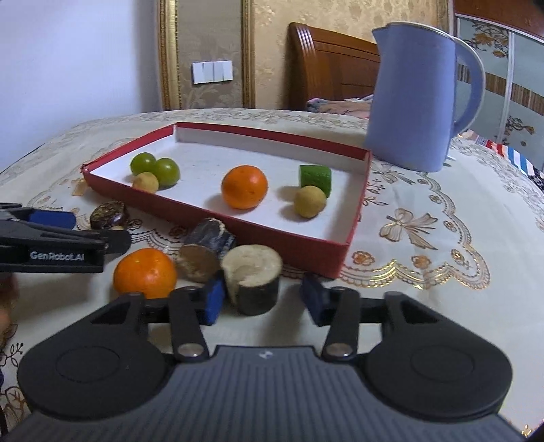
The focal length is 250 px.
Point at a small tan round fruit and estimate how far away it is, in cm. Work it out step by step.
Location: (310, 200)
Edges: (297, 213), (320, 189)
Size in pixels = sqrt((320 - 297)^2 + (213 - 189)^2) = 33 px
True size: about 3.0 cm
Depth = focal length * true size / size in pixels = 250 * 3.0 / 33 = 22.7 cm
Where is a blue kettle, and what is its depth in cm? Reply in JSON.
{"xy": [412, 128], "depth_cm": 31.5}
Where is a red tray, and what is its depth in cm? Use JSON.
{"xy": [204, 151], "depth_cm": 36.6}
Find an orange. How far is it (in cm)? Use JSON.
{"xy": [146, 270], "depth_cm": 14.1}
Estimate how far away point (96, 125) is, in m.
0.62
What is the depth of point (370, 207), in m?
0.25
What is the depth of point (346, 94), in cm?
124.1
